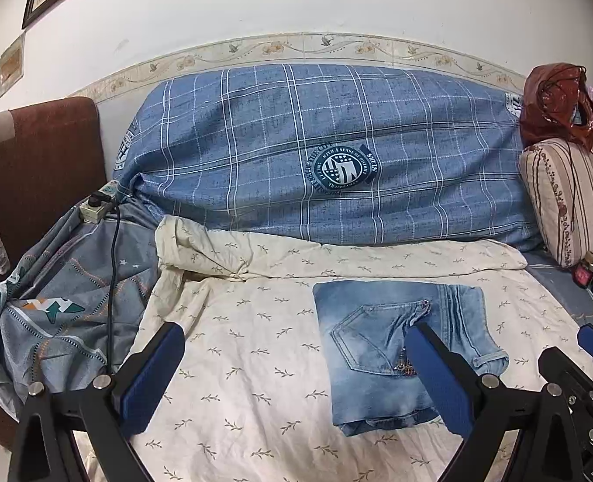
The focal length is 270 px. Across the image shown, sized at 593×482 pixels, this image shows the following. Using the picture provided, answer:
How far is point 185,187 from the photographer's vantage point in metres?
0.56

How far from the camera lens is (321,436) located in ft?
0.81

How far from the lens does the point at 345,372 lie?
27.2cm

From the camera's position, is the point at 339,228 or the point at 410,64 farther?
the point at 410,64

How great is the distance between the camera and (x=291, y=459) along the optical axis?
22.1 cm

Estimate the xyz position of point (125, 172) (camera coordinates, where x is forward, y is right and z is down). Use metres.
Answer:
(0.542, -0.414, -0.170)

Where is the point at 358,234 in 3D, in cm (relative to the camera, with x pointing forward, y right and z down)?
(56.8, 13.3, -1.5)

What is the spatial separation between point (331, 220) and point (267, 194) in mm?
149

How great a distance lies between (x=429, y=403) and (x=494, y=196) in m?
0.57

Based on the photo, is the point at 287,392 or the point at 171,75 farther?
the point at 171,75

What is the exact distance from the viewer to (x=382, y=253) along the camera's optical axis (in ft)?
1.82

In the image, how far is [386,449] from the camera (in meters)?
0.22

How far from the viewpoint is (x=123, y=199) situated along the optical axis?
0.58 meters

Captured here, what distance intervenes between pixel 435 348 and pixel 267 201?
0.49 metres

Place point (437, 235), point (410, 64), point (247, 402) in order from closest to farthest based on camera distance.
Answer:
point (247, 402)
point (437, 235)
point (410, 64)

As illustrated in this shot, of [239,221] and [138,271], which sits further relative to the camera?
[239,221]

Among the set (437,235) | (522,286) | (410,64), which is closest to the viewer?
(522,286)

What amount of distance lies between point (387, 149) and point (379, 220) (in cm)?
17.0

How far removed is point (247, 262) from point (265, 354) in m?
0.24

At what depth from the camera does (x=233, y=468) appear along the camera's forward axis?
0.21m

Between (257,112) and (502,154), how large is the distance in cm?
66.5

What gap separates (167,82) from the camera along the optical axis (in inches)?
23.42

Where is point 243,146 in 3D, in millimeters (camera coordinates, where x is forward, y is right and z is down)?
(588, -124, -220)
